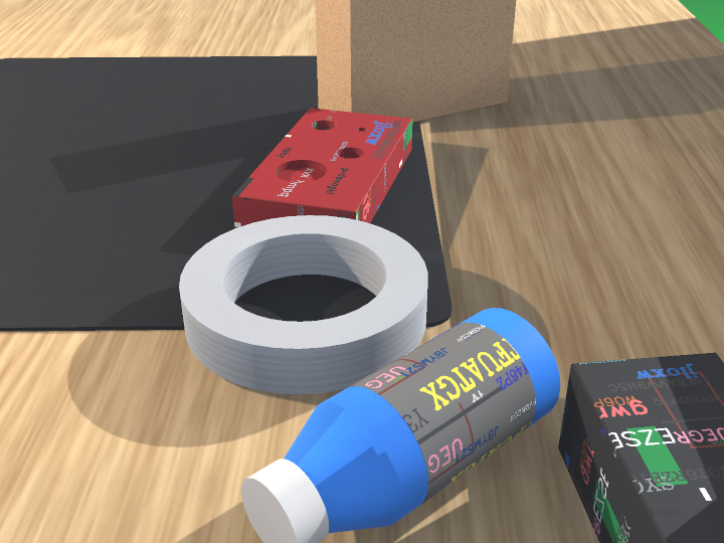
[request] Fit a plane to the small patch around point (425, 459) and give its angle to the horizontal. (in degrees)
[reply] Approximately 66 deg
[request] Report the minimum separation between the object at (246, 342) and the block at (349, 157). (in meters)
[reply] Approximately 0.01 m
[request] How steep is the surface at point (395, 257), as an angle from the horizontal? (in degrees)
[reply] Approximately 0 deg
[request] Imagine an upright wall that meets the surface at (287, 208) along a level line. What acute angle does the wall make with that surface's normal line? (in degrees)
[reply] Approximately 89 deg
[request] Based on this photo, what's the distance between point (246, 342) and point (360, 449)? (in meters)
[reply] Approximately 0.09 m
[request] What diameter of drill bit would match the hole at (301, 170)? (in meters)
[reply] Approximately 0.03 m
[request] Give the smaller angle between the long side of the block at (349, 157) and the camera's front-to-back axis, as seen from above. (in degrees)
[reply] Approximately 16 deg
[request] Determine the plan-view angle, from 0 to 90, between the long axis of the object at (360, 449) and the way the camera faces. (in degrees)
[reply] Approximately 48 deg
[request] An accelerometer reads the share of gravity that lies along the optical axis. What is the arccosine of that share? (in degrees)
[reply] Approximately 58 deg
